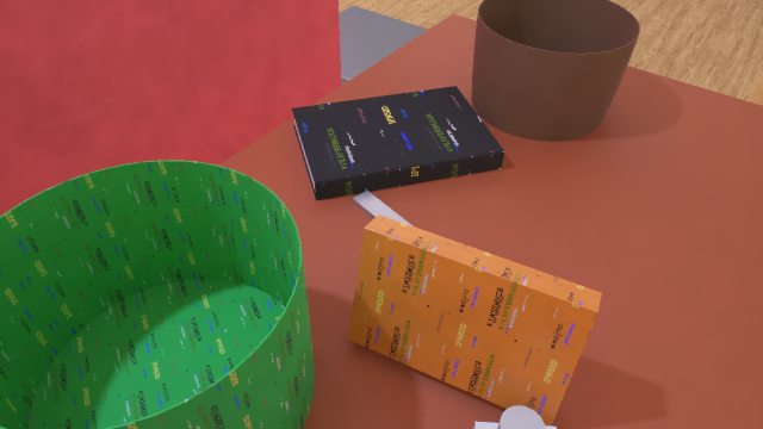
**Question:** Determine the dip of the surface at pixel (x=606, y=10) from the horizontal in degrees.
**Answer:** 89

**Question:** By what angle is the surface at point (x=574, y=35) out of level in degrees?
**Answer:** 87

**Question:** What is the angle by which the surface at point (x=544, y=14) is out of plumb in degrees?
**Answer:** 2

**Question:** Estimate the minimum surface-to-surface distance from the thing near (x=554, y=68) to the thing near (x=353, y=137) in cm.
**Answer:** 1.7

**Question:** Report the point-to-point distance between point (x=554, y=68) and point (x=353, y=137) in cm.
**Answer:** 23.5

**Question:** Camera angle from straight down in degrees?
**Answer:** 47

